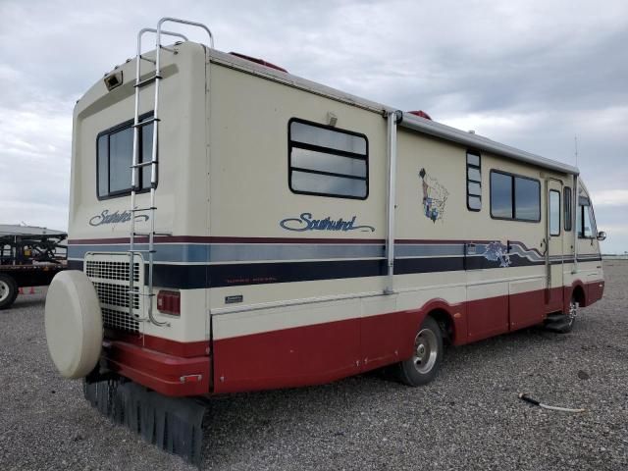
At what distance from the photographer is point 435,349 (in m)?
5.56

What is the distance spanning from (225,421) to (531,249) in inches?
197

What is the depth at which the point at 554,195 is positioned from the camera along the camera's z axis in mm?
7875

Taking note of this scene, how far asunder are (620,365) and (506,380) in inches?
69.4

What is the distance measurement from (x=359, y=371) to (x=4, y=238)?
10.5 meters

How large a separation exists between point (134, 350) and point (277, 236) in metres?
1.36

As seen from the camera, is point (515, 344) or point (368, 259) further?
point (515, 344)

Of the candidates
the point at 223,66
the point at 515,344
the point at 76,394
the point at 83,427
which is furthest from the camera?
the point at 515,344

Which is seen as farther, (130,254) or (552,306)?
(552,306)

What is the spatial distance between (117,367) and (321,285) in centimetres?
175

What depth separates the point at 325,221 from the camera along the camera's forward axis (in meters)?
4.30

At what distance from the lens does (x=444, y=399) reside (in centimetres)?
500

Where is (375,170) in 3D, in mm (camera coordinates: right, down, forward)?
(590, -628, 4805)

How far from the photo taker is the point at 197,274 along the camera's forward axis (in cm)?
345

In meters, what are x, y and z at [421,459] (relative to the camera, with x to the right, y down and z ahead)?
(0.81, 1.68, 3.75)

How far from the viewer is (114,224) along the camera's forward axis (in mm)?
4266

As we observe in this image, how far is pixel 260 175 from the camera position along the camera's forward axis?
384 centimetres

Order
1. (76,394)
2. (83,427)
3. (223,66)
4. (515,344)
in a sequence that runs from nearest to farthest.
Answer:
1. (223,66)
2. (83,427)
3. (76,394)
4. (515,344)

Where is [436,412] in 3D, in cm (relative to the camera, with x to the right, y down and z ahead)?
(114, 165, 466)

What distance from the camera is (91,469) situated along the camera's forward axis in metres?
3.63

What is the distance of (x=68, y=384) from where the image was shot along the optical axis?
5.55 metres

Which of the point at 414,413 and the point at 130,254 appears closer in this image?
the point at 130,254

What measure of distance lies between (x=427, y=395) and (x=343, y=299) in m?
1.54
